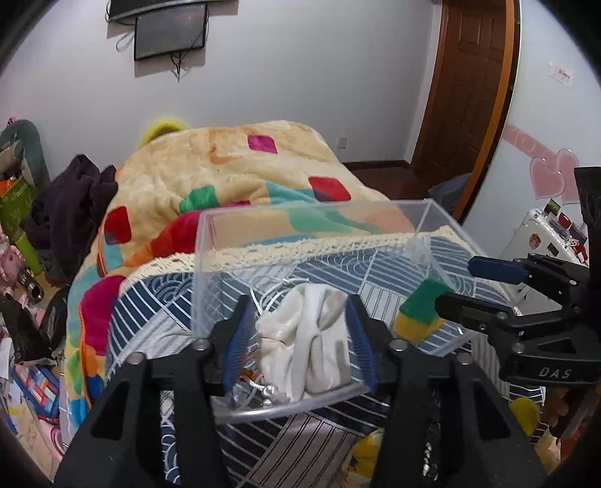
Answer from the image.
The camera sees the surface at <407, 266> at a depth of 26.1 cm.
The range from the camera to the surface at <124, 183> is 45.8 cm.
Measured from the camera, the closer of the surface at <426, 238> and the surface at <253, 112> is the surface at <426, 238>.
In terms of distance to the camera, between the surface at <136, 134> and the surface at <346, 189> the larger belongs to the surface at <136, 134>.
